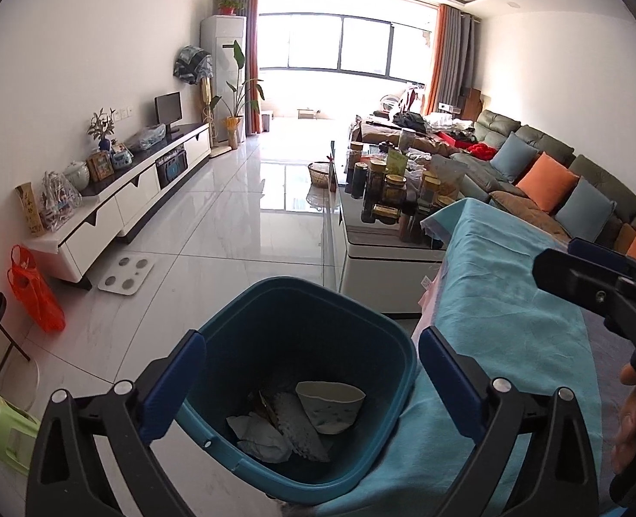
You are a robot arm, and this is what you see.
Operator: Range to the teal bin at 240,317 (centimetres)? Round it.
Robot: Roughly 27 centimetres from the viewpoint.
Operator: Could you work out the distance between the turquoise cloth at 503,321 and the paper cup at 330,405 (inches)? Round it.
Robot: Approximately 8 inches.
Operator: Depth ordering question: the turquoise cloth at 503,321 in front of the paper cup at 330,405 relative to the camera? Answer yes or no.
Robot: yes
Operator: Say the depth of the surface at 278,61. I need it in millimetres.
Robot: Looks like 3799 millimetres.
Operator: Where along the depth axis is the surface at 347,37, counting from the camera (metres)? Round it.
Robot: The depth is 3.49 metres.
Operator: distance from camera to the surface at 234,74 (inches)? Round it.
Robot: Somewhere near 98 inches.
